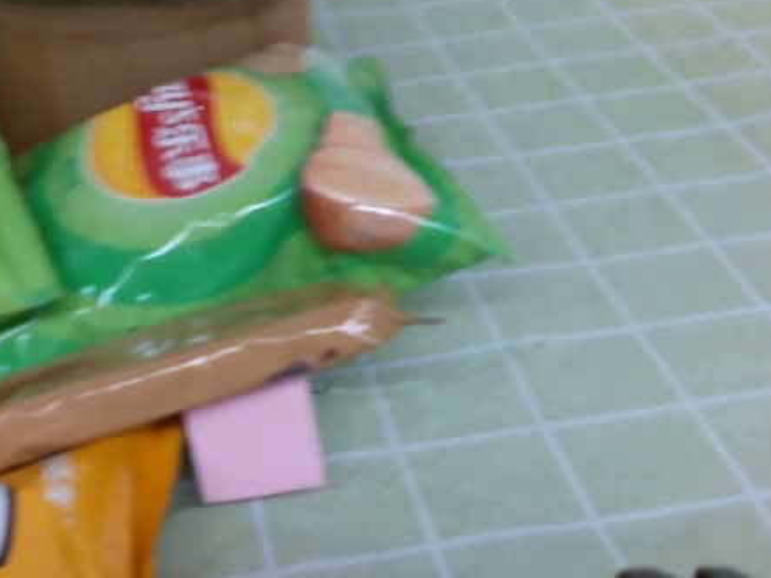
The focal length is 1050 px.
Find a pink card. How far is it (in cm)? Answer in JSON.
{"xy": [255, 441], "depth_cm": 29.7}
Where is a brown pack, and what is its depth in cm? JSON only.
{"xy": [160, 375], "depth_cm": 27.8}
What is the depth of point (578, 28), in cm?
55.4
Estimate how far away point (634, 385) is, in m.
0.35
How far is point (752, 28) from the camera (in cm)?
54.0
